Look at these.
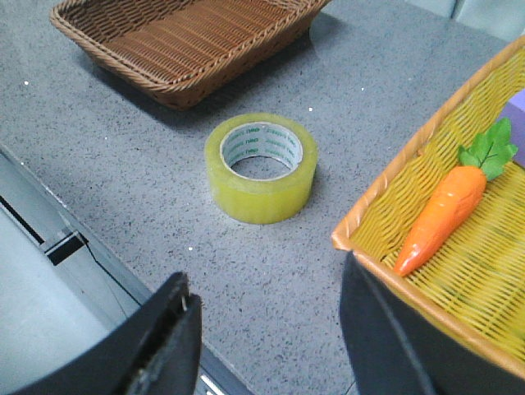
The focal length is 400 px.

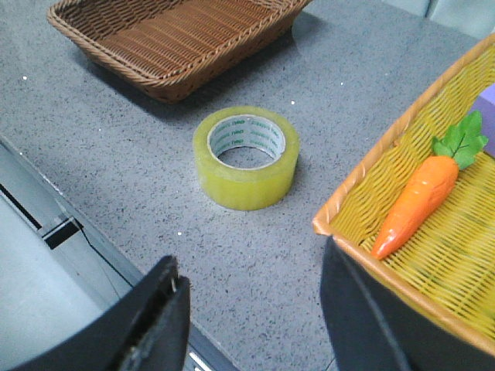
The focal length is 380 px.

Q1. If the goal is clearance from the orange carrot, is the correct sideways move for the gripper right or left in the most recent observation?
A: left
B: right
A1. A

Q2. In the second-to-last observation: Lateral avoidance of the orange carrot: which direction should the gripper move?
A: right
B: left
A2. B

